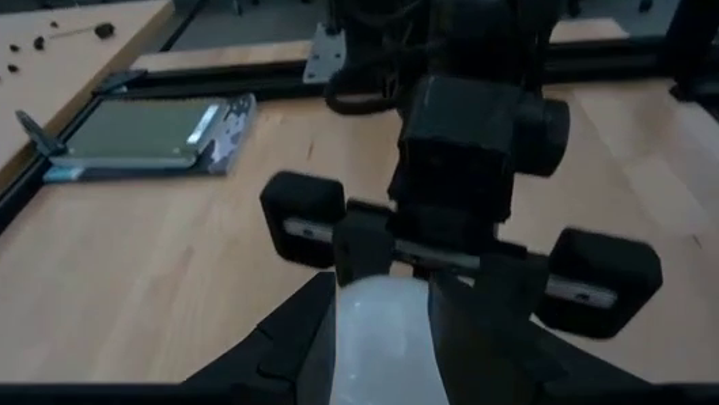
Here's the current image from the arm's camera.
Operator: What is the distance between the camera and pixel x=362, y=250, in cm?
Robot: 19.5 cm
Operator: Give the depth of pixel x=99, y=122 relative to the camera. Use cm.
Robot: 52.3 cm
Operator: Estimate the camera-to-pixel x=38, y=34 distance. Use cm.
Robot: 83.5 cm
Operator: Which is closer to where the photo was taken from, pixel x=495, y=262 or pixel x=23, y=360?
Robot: pixel x=495, y=262
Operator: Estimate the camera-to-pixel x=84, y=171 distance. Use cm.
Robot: 46.7 cm
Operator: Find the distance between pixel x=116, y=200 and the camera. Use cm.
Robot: 43.7 cm
